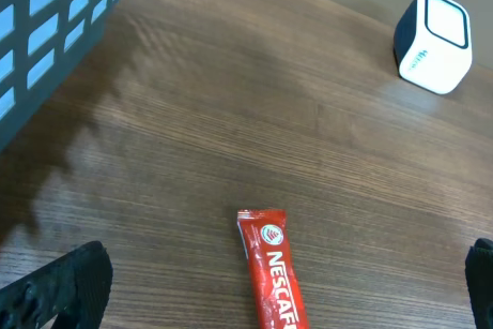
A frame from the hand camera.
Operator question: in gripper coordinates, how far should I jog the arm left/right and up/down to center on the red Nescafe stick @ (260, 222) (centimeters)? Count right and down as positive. [-1.9, 7.5]
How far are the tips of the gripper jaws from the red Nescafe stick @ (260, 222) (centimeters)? 13.0
